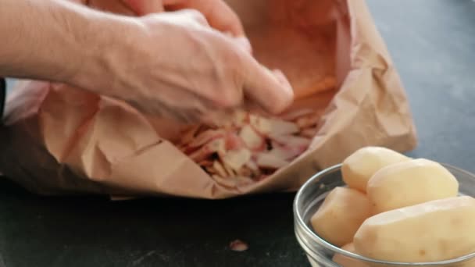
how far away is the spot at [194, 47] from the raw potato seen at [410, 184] Just about 8.9 inches.
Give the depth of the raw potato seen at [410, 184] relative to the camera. The depth is 28.7 inches.
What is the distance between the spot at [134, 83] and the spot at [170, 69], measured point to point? Somewhere around 1.4 inches.
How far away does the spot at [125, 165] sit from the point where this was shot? It's 36.4 inches away.
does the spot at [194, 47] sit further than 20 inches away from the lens yep
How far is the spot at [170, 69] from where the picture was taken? It's about 31.6 inches away.
